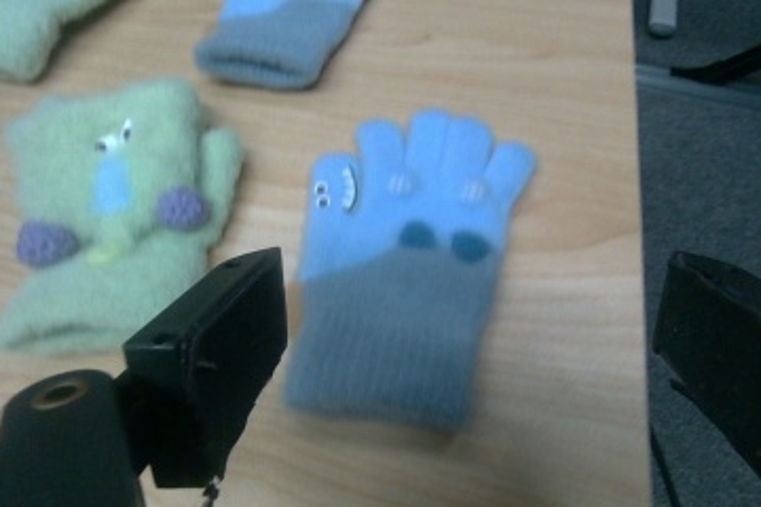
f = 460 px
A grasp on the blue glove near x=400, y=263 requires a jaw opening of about 7.0 cm.
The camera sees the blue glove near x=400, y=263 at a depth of 15.8 cm.
